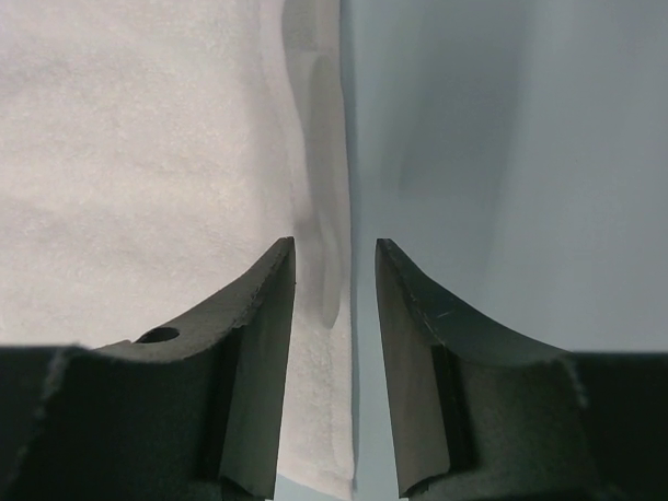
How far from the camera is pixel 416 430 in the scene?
0.259ft

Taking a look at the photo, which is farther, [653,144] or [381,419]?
[381,419]

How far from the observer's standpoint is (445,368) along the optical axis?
6.3 centimetres

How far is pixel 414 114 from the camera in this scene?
0.477 feet

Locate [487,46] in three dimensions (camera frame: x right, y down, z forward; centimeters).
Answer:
(4.8, -6.4, 13.3)

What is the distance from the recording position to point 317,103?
143mm

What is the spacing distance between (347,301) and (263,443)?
0.257 feet

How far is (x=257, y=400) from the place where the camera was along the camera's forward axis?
0.085 metres

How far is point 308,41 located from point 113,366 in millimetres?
128

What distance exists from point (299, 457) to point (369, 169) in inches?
5.20

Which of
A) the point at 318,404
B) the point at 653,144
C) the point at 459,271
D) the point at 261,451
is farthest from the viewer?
the point at 318,404

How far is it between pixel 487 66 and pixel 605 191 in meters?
0.053

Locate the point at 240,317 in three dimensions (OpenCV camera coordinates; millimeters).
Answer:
(-17, 13, 80)

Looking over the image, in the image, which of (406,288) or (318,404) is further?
(318,404)

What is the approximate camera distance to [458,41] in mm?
136

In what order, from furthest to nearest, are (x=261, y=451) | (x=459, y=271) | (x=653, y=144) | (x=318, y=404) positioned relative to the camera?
(x=318, y=404)
(x=459, y=271)
(x=653, y=144)
(x=261, y=451)

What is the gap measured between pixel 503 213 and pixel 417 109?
0.045 m

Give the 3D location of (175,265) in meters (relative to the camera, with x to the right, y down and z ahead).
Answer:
(-0.066, 0.006, 0.177)

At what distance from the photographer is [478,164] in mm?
140

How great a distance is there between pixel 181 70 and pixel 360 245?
0.294 ft

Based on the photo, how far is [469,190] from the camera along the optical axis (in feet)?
0.469

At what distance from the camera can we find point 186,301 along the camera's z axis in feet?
0.588
